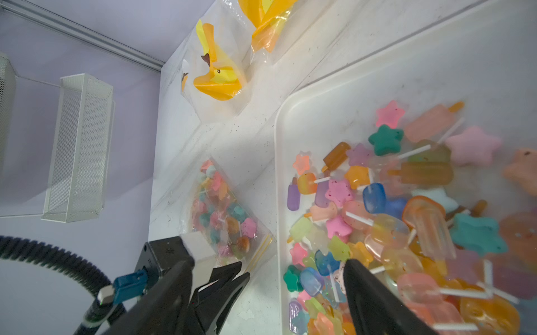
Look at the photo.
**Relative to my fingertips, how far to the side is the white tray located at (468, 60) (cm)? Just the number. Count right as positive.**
13.7

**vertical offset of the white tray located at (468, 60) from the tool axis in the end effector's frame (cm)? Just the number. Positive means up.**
8.9

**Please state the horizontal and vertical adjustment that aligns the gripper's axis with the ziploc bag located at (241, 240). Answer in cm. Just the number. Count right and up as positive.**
-3.4, -11.9

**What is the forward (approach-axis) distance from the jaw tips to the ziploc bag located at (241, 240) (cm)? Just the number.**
12.8

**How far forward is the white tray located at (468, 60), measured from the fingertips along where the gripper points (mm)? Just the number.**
81

